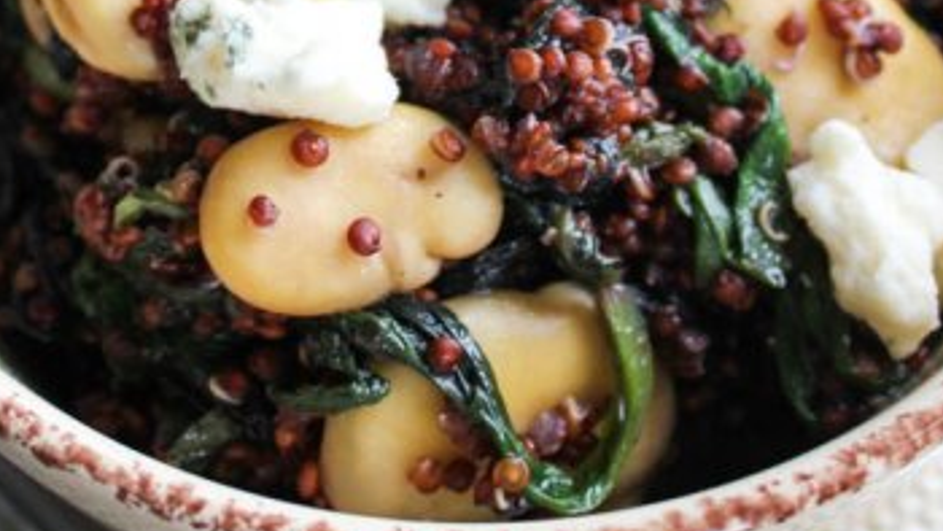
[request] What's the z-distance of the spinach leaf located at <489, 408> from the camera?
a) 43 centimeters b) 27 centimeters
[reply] b)
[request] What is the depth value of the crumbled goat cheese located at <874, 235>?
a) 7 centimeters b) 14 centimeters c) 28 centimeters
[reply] c)
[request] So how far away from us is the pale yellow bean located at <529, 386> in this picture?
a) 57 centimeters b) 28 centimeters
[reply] b)
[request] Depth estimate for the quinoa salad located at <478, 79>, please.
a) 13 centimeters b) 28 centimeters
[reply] b)
